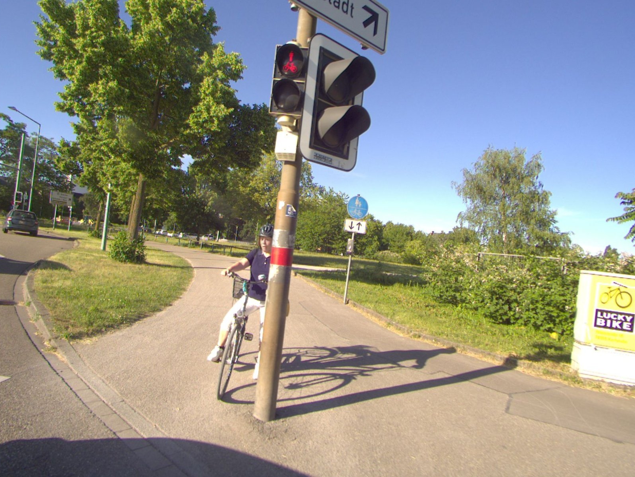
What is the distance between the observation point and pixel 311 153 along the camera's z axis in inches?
126

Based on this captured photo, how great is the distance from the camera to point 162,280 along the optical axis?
11016 millimetres

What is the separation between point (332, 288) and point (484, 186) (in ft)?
80.7

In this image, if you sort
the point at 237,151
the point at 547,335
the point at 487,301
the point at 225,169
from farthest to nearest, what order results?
1. the point at 225,169
2. the point at 237,151
3. the point at 487,301
4. the point at 547,335

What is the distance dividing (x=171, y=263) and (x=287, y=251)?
14127 millimetres

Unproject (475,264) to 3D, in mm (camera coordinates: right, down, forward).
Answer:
(5312, 855, 13426)

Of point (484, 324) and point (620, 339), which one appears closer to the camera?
point (620, 339)

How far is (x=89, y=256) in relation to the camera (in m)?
14.9

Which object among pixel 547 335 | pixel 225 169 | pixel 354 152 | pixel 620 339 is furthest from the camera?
pixel 225 169

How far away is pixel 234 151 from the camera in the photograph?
13.4 metres

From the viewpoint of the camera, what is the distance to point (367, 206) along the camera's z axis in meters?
10.6

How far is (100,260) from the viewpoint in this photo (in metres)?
13.7

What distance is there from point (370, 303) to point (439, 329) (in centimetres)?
258

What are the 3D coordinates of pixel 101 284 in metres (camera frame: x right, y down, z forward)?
(-4.90, 1.01, 8.66)

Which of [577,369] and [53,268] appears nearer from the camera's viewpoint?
[577,369]

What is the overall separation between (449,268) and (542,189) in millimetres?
25714

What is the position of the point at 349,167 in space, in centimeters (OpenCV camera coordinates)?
(28, -60, 348)

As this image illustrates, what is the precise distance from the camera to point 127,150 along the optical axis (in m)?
11.3

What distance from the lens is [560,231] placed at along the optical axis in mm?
32153

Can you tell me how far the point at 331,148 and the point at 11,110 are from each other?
43.1m

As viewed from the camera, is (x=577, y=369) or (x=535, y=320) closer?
(x=577, y=369)

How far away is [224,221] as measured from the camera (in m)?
35.9

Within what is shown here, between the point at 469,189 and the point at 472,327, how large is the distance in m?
26.2
